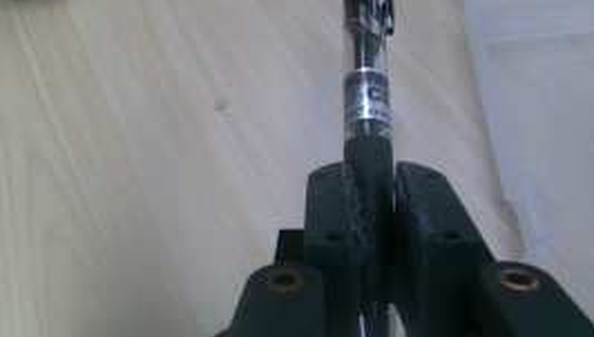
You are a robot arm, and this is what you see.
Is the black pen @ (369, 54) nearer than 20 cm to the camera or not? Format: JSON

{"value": true}

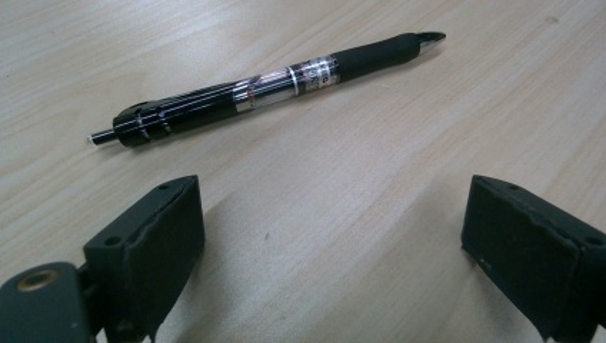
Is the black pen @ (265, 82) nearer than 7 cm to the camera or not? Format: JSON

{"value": false}

